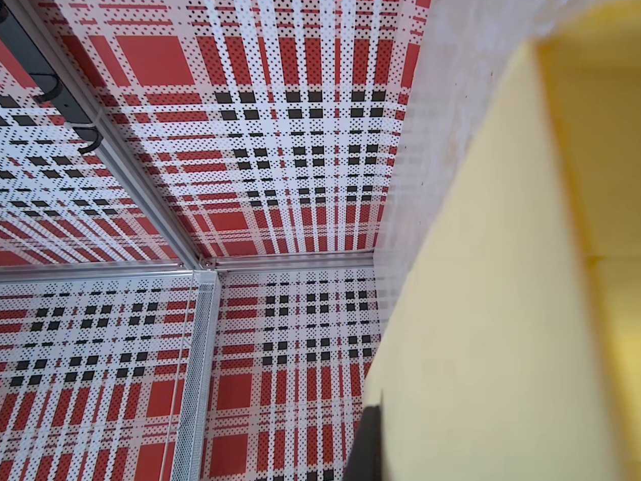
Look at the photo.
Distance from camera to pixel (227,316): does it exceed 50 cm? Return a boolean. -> True
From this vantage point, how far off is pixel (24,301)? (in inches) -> I'd say 37.7 in.
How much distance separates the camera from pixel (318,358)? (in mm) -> 853 mm.
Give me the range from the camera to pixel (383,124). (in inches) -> Close to 23.4 in.
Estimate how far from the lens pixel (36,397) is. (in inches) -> Roughly 33.8 in from the viewpoint.
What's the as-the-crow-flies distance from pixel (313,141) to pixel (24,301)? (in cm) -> 82.8 cm or so.
